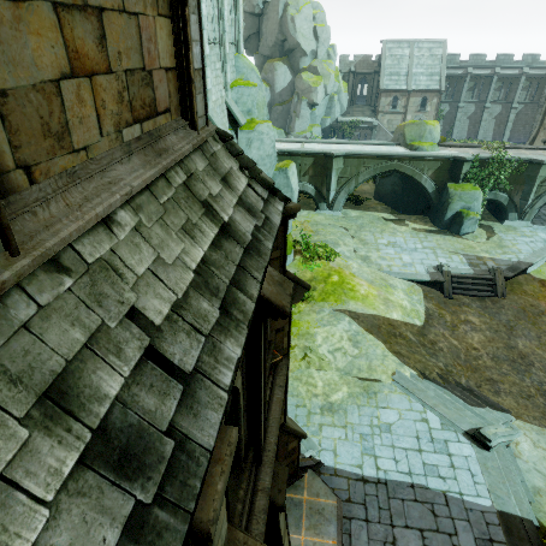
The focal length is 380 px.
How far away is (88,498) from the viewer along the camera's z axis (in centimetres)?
190

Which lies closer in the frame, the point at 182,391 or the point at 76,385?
the point at 76,385

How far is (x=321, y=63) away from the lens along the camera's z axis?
2155 inches

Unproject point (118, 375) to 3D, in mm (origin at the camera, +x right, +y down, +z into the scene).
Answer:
(-1002, 667, 2425)

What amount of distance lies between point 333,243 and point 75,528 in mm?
25067

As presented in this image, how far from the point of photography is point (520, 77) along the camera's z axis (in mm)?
57583

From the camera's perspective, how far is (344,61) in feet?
194

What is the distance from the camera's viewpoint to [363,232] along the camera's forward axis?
29.0 metres

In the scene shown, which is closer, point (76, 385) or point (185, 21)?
point (76, 385)

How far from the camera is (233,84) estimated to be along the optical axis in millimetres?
18154

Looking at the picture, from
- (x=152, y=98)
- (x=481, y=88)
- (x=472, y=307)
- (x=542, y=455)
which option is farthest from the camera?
(x=481, y=88)

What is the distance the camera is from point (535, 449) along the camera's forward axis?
14.2m

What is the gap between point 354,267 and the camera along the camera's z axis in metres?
22.9

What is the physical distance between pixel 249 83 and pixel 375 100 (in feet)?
159

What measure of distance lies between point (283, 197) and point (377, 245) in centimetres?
2131

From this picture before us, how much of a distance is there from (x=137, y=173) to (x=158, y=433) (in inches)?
97.3

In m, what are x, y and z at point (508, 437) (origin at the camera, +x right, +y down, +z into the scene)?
(8.48, 5.96, 14.12)

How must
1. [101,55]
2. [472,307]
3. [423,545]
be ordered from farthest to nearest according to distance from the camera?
[472,307] → [423,545] → [101,55]

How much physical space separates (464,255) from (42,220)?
89.9ft

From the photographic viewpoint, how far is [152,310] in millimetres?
2985

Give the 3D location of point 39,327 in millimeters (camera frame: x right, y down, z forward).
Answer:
(-1354, 318, 2158)

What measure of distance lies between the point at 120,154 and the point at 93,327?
1956 mm

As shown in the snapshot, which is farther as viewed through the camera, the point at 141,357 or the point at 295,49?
the point at 295,49
